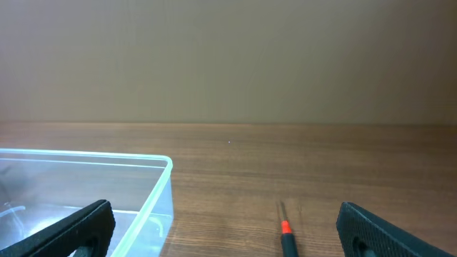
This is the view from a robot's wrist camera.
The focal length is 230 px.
Which way is the container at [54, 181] from the fingertips, left or right, and how far?
A) left 274 mm
B) right 274 mm
A) left 274 mm
Would the container remain out ahead of the end effector after it moves 100 mm forward?
A) Yes
B) No
A) Yes
